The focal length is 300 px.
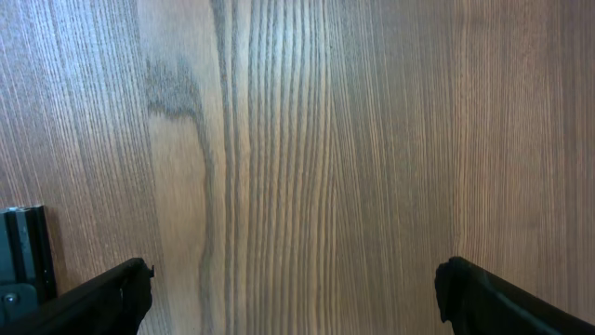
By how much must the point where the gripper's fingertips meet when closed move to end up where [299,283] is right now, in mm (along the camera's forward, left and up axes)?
(180, -3, -71)

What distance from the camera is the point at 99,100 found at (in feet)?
0.768

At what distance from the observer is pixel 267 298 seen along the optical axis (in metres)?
0.271

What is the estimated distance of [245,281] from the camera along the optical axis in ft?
0.875

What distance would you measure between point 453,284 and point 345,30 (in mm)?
230

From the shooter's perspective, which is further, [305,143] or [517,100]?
[517,100]

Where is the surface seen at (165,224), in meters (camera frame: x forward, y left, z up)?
(0.251, 0.110, -0.047)

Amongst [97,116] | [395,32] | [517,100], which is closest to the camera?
[97,116]

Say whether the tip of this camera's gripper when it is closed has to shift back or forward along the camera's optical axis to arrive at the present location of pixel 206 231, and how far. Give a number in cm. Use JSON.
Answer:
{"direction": "forward", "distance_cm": 16.2}

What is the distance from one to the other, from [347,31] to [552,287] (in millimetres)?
347

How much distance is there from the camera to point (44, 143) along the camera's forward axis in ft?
0.756

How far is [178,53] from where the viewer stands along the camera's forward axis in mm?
240

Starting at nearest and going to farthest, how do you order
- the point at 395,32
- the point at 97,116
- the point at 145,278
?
the point at 145,278
the point at 97,116
the point at 395,32

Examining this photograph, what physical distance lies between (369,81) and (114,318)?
0.249 metres

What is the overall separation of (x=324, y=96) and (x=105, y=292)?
22.2cm

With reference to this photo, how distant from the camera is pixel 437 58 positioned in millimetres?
277

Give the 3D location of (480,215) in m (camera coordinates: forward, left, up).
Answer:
(0.300, -0.183, -0.047)

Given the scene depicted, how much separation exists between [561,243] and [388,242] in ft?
0.663

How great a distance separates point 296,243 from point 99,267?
164 mm

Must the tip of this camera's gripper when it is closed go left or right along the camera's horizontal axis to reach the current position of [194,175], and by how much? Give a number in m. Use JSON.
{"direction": "left", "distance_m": 0.085}

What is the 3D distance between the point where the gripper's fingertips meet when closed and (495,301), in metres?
0.054

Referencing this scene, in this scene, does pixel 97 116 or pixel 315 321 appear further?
pixel 315 321

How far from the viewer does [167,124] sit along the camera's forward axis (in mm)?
244

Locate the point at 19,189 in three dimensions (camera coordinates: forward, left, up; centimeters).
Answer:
(23.0, 21.5, -1.6)

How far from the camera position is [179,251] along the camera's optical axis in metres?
0.255

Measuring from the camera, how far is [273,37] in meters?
0.252

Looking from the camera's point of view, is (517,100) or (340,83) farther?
(517,100)
